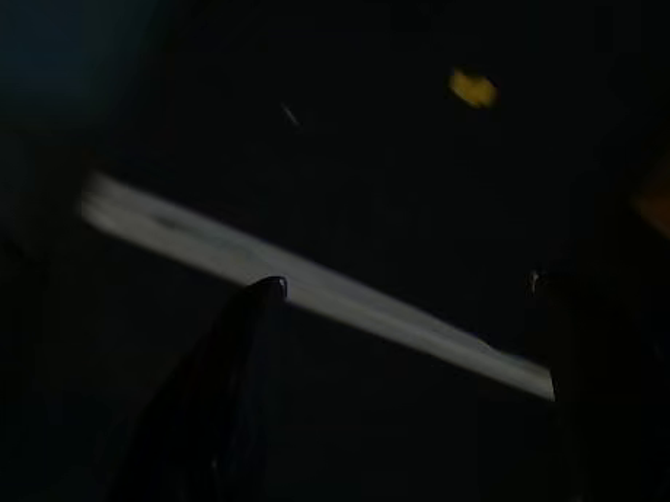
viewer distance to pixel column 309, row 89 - 0.525 m
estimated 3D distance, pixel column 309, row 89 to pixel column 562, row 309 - 0.460 m
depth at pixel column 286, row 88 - 0.523 m
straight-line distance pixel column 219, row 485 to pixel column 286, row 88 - 0.484 m
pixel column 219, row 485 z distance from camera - 0.072 m
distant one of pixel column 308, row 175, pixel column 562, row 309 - pixel column 308, row 175
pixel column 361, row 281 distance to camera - 0.613 m
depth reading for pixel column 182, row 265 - 0.579 m
